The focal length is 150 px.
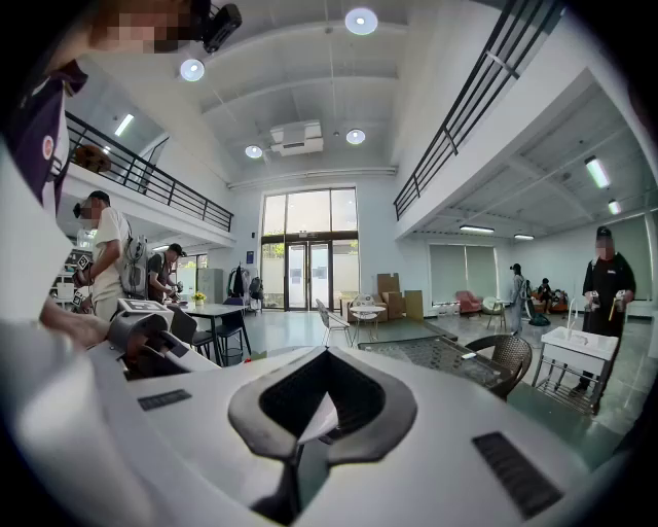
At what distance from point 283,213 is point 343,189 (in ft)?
7.398

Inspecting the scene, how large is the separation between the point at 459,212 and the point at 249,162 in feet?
21.590

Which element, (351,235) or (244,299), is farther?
(351,235)

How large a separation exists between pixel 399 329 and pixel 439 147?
3570 mm

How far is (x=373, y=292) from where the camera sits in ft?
14.641

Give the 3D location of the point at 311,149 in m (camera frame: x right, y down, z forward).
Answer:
(-0.545, -3.583, 3.966)

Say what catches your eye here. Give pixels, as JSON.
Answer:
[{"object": "distant glass doors", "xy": [306, 277]}]

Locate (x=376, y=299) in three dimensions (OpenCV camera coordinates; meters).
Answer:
(1.311, 0.812, 4.151)

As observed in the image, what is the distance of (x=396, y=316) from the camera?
12.191 ft

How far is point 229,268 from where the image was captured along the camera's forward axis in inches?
191.31

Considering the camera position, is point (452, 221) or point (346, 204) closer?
point (452, 221)

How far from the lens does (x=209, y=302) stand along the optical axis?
4394 mm

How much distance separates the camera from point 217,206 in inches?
164.23

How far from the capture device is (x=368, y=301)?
2.658m

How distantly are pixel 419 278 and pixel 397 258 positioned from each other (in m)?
0.939

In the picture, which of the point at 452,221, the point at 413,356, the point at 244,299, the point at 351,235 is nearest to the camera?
the point at 413,356

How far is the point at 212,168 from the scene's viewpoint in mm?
3702

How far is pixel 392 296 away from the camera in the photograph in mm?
3735
